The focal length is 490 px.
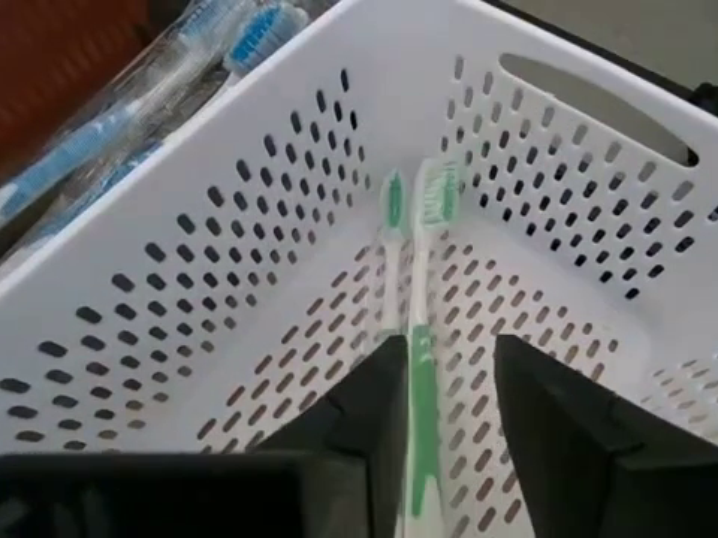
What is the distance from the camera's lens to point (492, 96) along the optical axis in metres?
0.141

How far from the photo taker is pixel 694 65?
52.06 inches

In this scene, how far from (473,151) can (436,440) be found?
4.06 inches

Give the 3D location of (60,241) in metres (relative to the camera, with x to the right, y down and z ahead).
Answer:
(-0.067, -0.006, 0.114)

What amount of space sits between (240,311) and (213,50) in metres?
0.097

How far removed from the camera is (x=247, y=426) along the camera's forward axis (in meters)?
0.175

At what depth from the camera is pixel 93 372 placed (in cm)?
14.0

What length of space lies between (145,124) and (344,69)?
0.089 meters

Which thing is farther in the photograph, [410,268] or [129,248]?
[410,268]

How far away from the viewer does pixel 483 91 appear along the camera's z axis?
0.472 ft

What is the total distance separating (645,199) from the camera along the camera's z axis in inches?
5.28

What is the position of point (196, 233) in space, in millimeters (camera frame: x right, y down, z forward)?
(-46, -10, 142)

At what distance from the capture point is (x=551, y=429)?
0.072m

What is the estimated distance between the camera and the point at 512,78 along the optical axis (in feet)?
0.436

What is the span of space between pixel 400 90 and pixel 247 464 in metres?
0.152

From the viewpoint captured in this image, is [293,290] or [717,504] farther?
[293,290]

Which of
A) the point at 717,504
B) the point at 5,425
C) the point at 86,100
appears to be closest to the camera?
the point at 717,504
